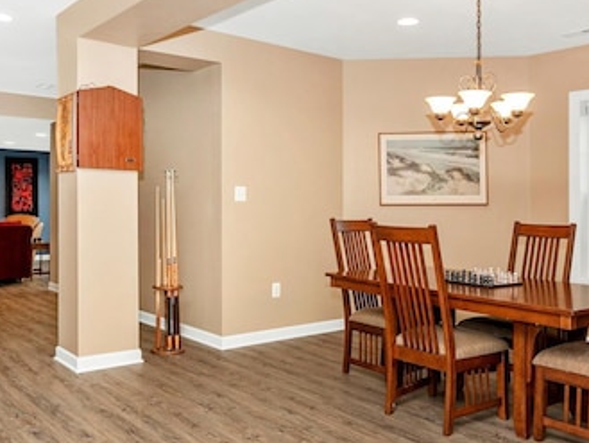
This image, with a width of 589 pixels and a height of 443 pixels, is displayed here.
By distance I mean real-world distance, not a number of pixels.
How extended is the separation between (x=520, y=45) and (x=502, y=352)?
2825 millimetres

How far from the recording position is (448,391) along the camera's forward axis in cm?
313

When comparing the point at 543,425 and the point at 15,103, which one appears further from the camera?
the point at 15,103

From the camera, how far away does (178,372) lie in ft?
13.8

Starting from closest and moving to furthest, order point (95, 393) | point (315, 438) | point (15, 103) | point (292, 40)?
point (315, 438) → point (95, 393) → point (292, 40) → point (15, 103)

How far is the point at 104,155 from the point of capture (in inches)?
165

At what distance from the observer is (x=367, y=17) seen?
4.32 m

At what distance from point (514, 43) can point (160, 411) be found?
3878mm

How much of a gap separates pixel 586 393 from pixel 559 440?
0.26 meters

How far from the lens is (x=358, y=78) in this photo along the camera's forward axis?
560 cm

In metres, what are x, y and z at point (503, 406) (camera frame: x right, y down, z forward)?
(1.11, 0.98, 3.39)

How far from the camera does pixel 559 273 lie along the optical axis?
173 inches

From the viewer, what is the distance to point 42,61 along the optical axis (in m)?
5.84

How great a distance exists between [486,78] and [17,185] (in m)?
11.0

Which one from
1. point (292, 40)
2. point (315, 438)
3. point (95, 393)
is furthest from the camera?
point (292, 40)

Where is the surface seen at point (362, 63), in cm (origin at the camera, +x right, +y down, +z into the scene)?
(61, -142, 559)

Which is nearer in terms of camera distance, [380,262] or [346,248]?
[380,262]

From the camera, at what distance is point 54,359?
4.48 meters

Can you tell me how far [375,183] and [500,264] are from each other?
130cm

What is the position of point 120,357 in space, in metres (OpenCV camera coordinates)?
(-1.22, 0.95, 4.33)

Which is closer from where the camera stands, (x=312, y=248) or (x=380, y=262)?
(x=380, y=262)

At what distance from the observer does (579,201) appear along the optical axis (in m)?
5.21

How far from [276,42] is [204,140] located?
3.25 feet
